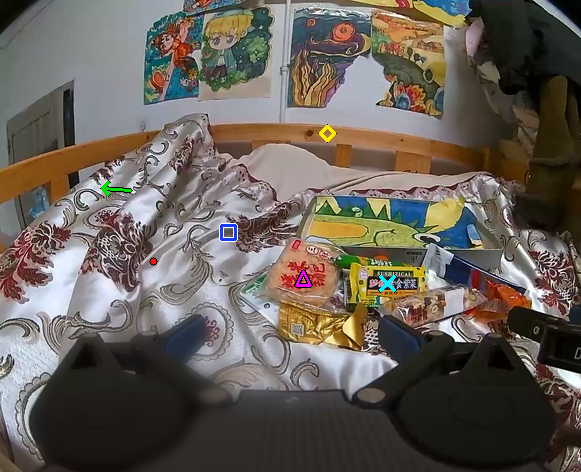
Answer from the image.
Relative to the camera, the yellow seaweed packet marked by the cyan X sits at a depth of 31.8 cm.
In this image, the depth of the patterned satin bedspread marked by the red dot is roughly 33.7 cm.
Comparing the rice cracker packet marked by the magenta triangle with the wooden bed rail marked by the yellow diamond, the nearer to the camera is the rice cracker packet.
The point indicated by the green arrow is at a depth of 40.5 cm.
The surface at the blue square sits 42.7 cm from the camera.
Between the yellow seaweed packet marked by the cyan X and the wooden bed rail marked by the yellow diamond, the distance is 58.3 cm.
